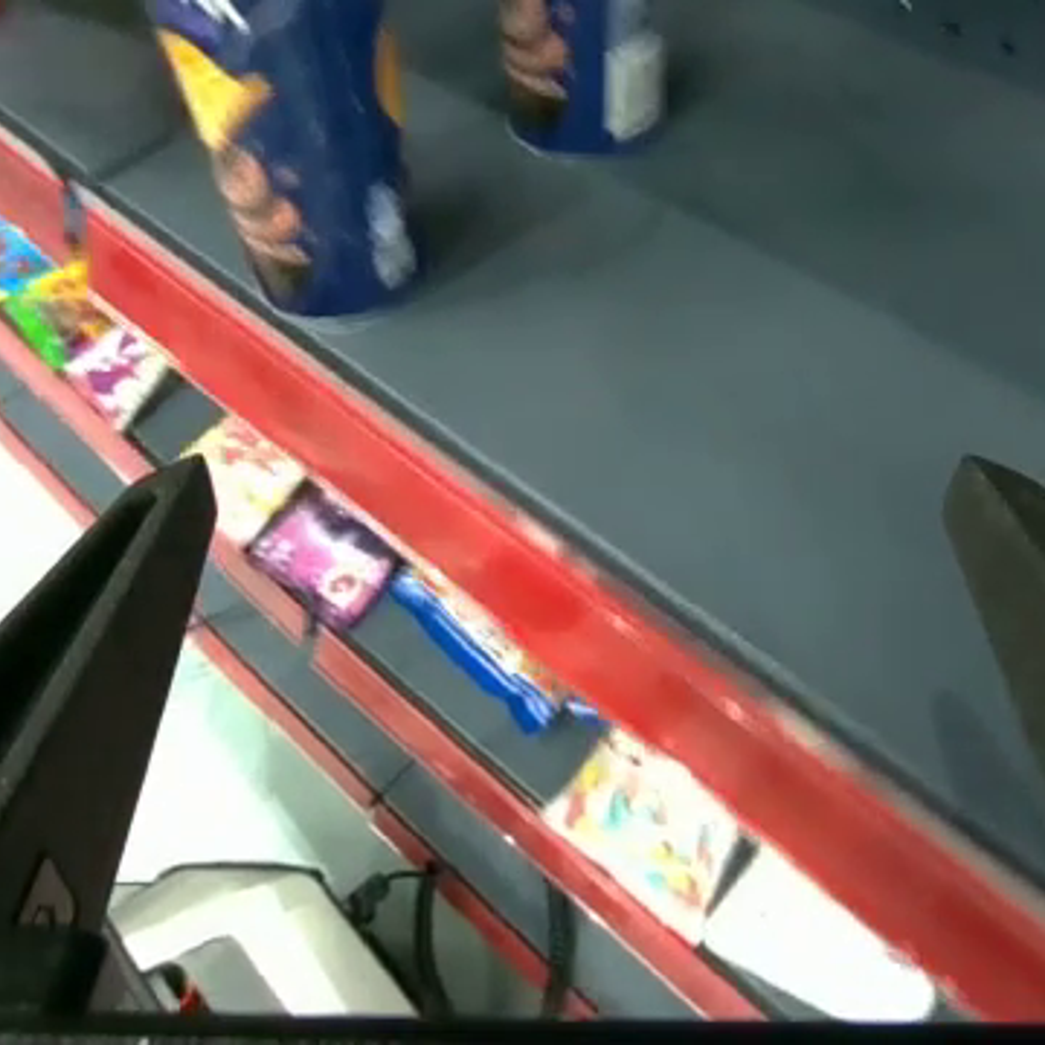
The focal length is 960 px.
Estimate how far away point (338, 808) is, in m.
1.134
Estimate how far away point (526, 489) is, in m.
0.310
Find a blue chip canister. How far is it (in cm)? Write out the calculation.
Pixel: (584, 53)
Edge pixels: (506, 76), (663, 76)
Size in the image = 663 − 506 = 157 px
Actual size ≈ 6.1 cm
Depth = focal length × actual size / size in the image = 960 × 6.1 / 157 = 37.3 cm
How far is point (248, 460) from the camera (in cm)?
81.8
